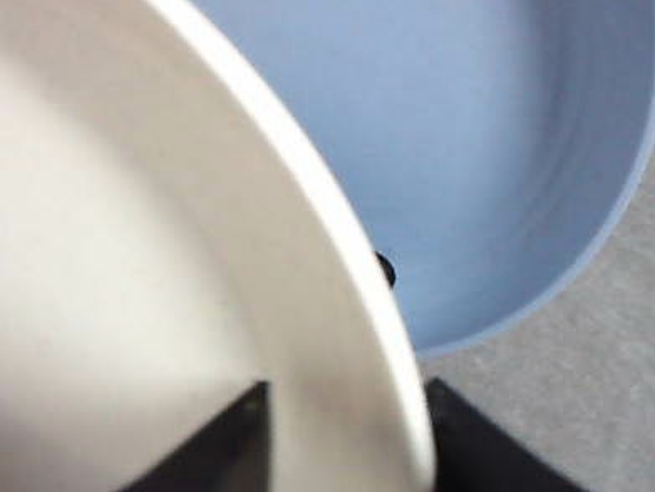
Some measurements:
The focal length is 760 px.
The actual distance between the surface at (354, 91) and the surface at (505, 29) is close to 2.0 inches.
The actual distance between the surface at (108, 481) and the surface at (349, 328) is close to 3.1 inches.
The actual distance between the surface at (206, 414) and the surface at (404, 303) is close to 4.7 inches.
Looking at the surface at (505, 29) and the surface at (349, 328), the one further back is the surface at (505, 29).
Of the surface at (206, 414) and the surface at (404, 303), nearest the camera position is the surface at (206, 414).
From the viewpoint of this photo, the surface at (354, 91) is 9.4 inches away.
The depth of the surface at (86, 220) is 5.5 inches.
